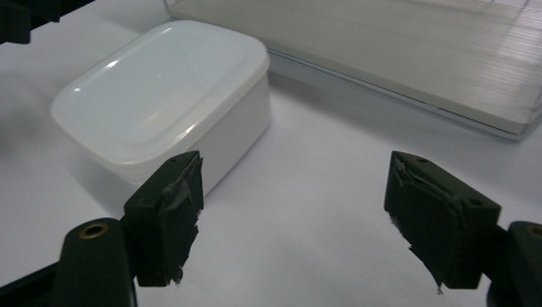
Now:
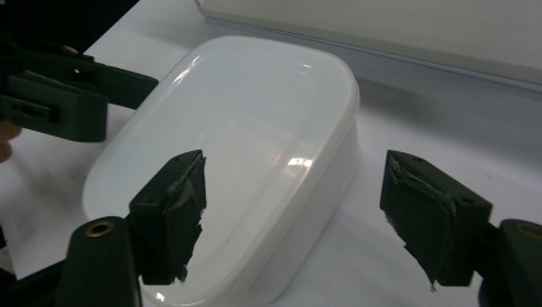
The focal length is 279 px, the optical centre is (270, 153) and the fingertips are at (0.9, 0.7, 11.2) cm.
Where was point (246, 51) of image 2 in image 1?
[199, 30]
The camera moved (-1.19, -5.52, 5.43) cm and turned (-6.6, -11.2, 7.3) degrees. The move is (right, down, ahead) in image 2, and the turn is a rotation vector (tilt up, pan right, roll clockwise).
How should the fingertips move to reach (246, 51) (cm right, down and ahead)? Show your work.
Match in image 1: (199, 30)
Lens distortion: small
With the camera's turn undone = (199, 30) rotated by (6.6, 11.2, -7.3) degrees = (235, 2)
Parallax in y = 2 − 51 = -49 px
Pixels from centre = 2 − 153 = -151 px
Depth = (focal length × move down − pixels from centre × move ahead) ÷ parallax = (279 × (-5.52) − (-151) × 5.43) ÷ (-49) = (-1540.08 − (-819.93)) ÷ (-49) = -720.15 ÷ (-49) = 14.7 cm
Right of the camera = (x − centre x) × depth ÷ focal length = (246 − 270) × 14.7 ÷ 279 = -1.3 cm
Down from the camera = (y − centre y) × depth ÷ focal length = (51 − 153) × 14.7 ÷ 279 = -5.4 cm
From the fingertips = (right, down, depth) − fingertips = (-1.3, -5.4, 14.7) − (0.9, 0.7, 11.2) = (-2.2, -6.1, 3.5) cm
Is that point where the fingertips would close? no
